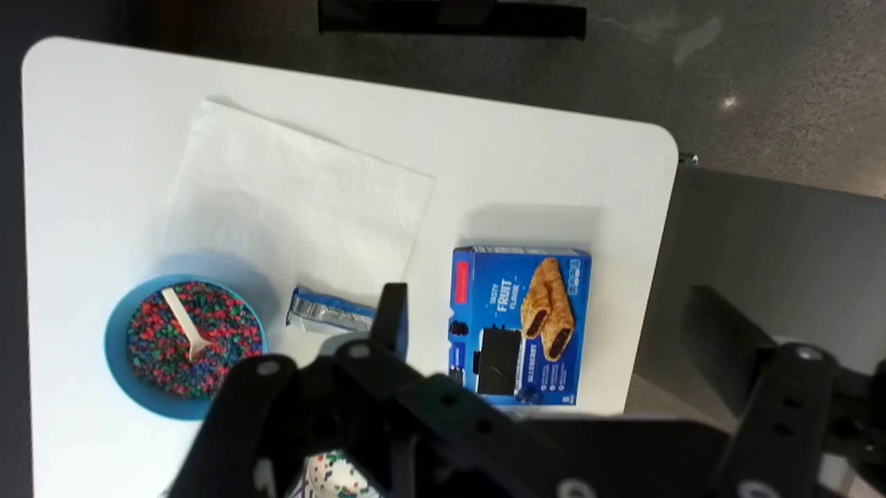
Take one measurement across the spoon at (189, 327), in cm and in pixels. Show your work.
Physical size ≈ 8.1 cm
Edges: (174, 289), (199, 351)
Size in the image = √((199 − 174)² + (351 − 289)²) = 67 px
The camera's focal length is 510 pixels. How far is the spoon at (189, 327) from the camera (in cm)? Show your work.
Depth = focal length × physical size ÷ size in the image = 510 × 8.1 ÷ 67 = 61.7 cm
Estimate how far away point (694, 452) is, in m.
0.088
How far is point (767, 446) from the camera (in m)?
0.079
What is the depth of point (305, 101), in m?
0.583
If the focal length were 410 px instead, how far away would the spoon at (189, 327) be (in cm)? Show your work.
Depth = focal length × physical size ÷ size in the image = 410 × 8.1 ÷ 67 = 49.6 cm
